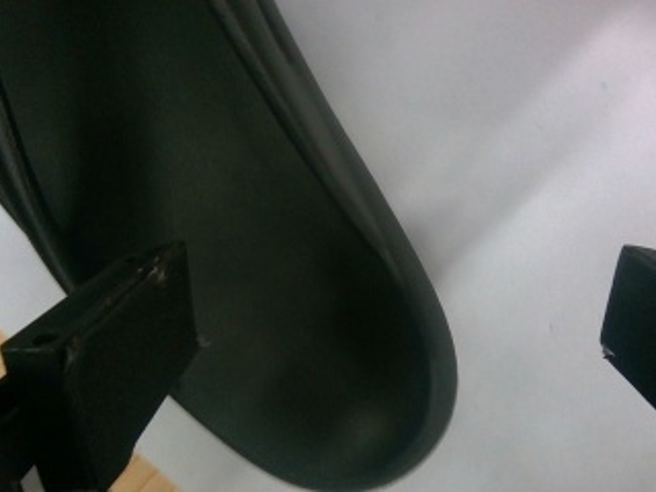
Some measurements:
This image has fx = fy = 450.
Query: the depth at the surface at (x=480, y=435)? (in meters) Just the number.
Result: 0.162
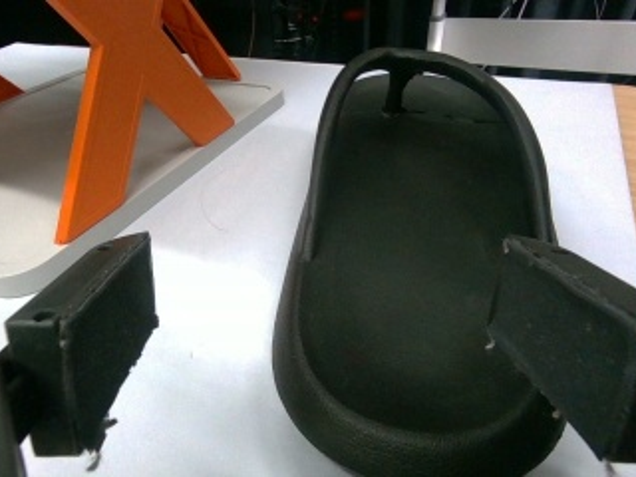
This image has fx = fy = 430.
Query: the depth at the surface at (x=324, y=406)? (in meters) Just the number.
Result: 0.114
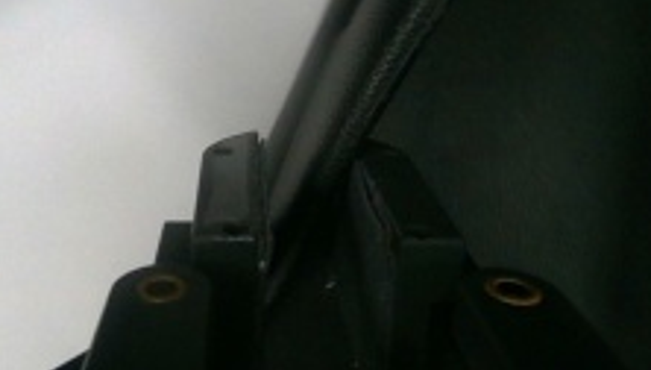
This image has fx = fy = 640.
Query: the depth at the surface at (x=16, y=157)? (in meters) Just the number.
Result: 0.282
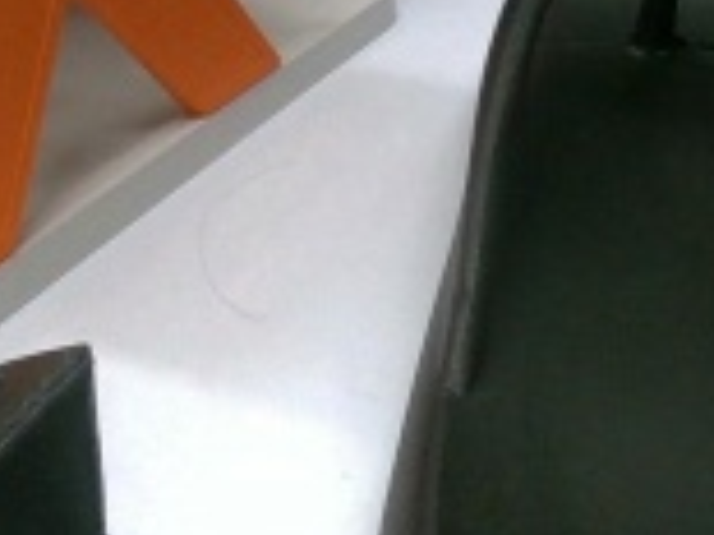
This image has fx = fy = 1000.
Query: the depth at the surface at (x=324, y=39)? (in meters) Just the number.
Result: 0.318
